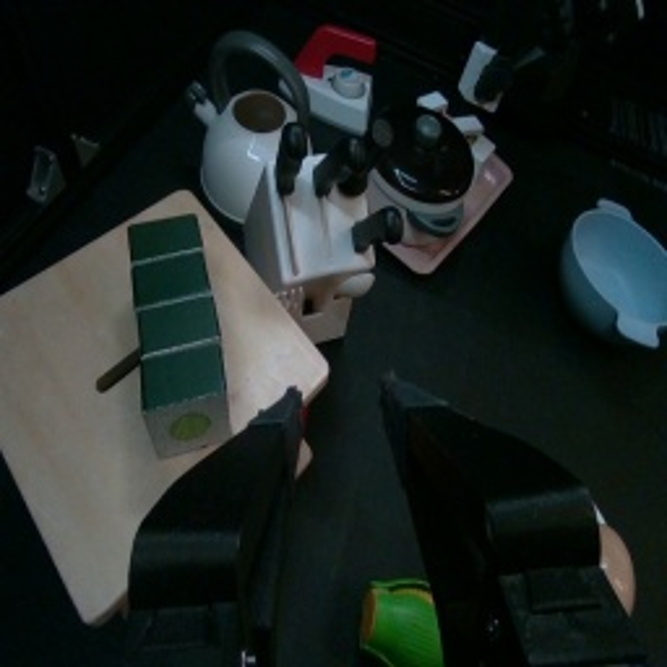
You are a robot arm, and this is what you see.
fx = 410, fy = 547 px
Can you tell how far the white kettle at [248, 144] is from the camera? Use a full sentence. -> The camera depth at the white kettle at [248, 144] is 39.8cm.
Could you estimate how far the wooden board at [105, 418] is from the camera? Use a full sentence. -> In camera coordinates, the wooden board at [105, 418] has a depth of 24.9cm.
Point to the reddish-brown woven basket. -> I don't see the reddish-brown woven basket anywhere in the frame.
